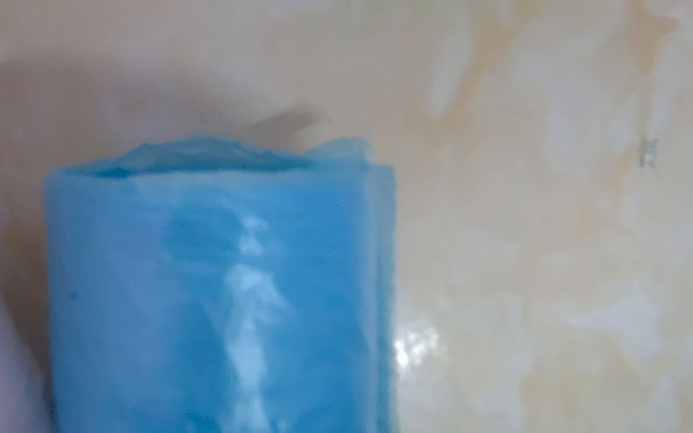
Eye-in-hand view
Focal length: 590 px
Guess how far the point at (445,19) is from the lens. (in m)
0.120m
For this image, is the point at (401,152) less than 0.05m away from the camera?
nope
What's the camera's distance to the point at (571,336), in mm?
137mm
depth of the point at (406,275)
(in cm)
12.0cm
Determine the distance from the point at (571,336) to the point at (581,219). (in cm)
2.3cm
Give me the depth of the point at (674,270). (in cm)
14.7cm
